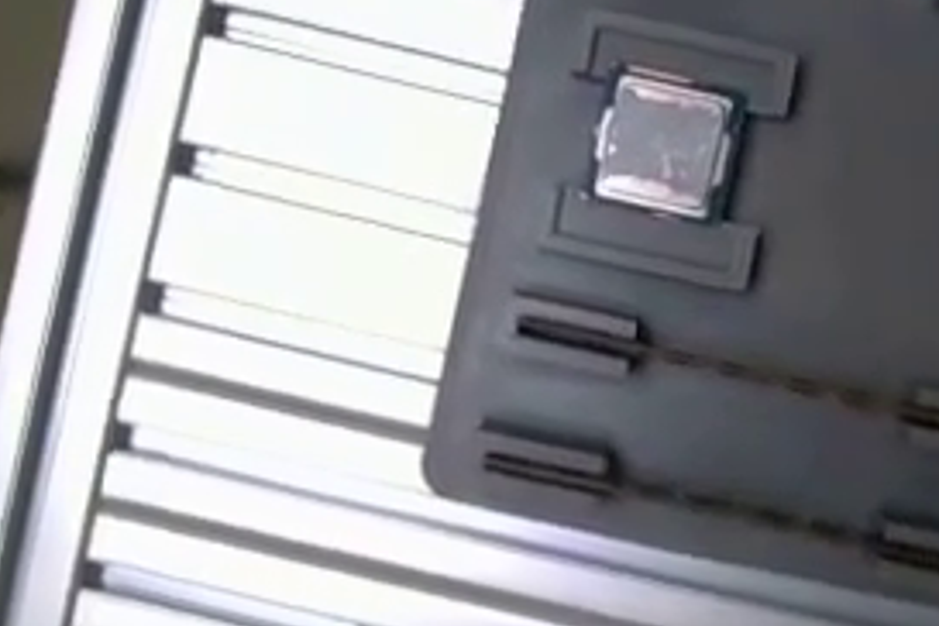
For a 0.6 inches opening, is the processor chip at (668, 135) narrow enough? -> no
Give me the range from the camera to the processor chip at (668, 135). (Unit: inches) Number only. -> 14
